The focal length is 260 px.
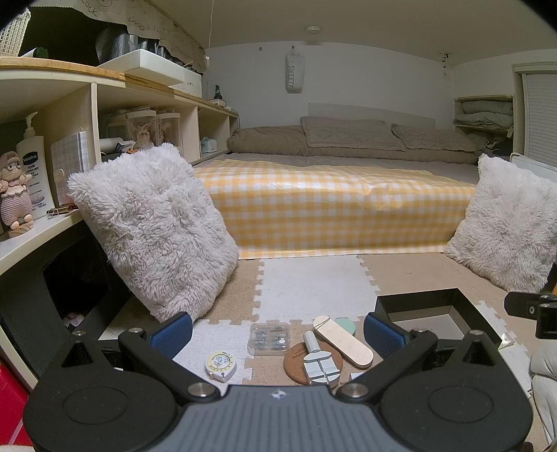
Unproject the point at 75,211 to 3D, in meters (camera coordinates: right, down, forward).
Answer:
(-0.376, -0.079, 0.369)

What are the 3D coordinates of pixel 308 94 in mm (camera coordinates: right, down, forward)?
(241, -1259, 1771)

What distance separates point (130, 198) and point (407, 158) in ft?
5.938

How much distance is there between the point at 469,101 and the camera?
58.90 inches

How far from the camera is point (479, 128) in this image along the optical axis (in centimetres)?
147.4

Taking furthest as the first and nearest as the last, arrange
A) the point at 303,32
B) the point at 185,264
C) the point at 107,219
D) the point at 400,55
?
1. the point at 400,55
2. the point at 303,32
3. the point at 185,264
4. the point at 107,219

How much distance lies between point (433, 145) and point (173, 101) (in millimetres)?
1809

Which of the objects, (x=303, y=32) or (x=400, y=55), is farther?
(x=400, y=55)

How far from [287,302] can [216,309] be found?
0.157m

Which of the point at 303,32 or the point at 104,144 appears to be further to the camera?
the point at 303,32

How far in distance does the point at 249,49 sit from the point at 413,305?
83.60 inches

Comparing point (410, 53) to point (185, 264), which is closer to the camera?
point (185, 264)

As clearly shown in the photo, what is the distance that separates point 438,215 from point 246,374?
69.2 centimetres

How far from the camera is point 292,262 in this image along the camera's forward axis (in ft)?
2.389

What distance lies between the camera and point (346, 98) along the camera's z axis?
1.774 metres

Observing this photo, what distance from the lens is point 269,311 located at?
1.772 feet

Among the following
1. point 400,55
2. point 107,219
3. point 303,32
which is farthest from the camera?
point 400,55

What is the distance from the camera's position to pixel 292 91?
1.757 m

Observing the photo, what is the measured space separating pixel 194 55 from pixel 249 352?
6.538ft

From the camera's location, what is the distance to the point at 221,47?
157.8 centimetres

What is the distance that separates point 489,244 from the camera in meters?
0.551

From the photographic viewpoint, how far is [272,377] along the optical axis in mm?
381

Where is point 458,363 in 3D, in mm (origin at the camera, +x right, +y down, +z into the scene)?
(59, 36, 64)
